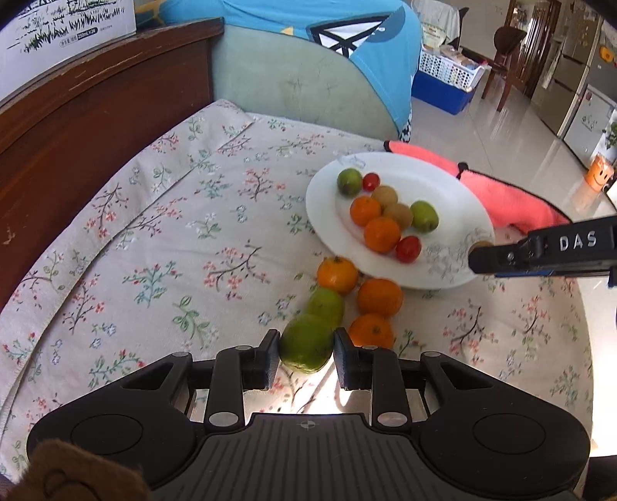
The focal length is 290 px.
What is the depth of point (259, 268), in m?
0.239
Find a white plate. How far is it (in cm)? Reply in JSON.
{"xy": [442, 266], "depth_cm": 24.1}
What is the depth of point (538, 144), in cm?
154.5
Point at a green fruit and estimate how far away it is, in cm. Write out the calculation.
Location: (307, 340)
Endpoints: (292, 370), (321, 318)
Size in the image = sqrt((321 - 292)**2 + (370 - 318)**2) = 60 px
Real size ~ 3.1 cm
Depth = focal length * real size / size in the image = 290 * 3.1 / 60 = 15.0 cm
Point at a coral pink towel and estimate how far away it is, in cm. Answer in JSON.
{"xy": [511, 205], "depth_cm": 28.6}
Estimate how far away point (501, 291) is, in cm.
24.8
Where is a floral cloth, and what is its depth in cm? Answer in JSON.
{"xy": [198, 251], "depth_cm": 24.4}
